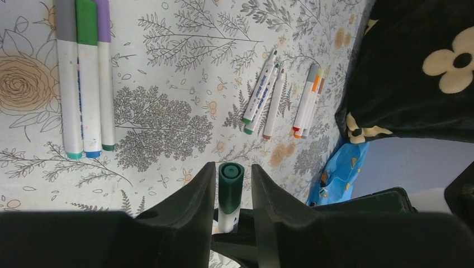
Question: i wonder if the dark green pen cap near column 231, row 170 is wider than 2.9cm
(1) Yes (2) No
Answer: 2

Question: Do you think the blue cloth near column 331, row 191 or the purple cap near column 105, row 16 is closer to the camera?
(1) the purple cap (2) the blue cloth
Answer: 1

Question: The dark green pen cap near column 231, row 170 is how far from the camera?
(1) 12.3cm (2) 5.7cm (3) 26.3cm (4) 2.7cm
Answer: 1

